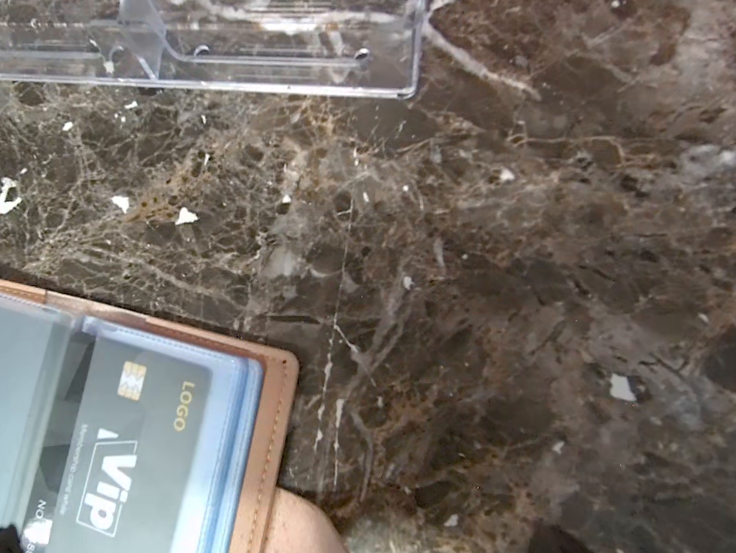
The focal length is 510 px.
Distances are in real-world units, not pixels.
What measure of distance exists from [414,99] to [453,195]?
3.4 cm

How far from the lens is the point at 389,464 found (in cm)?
16.7

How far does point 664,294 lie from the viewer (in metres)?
0.171

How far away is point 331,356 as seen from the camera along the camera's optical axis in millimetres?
172

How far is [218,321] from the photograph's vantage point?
0.174 m

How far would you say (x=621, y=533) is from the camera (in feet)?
0.535

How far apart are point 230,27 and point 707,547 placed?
0.709 ft

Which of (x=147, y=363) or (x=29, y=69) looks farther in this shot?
(x=29, y=69)

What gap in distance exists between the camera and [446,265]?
0.174 metres

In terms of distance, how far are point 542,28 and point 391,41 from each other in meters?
0.049

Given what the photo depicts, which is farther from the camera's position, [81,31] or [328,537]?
[81,31]

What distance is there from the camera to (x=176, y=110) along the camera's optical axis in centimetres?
18.5

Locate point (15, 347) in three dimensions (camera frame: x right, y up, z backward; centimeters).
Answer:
(-13.0, -2.5, -16.6)

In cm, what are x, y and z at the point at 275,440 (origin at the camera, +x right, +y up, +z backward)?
(-3.2, -5.0, -16.6)

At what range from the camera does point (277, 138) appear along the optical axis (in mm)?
181

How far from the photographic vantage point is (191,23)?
18.9cm

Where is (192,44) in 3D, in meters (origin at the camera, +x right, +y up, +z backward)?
(-0.069, 0.085, -0.187)

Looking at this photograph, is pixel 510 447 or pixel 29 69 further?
pixel 29 69

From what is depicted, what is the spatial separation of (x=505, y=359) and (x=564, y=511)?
43mm

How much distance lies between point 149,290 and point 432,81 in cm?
12.3

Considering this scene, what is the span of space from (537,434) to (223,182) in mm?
129
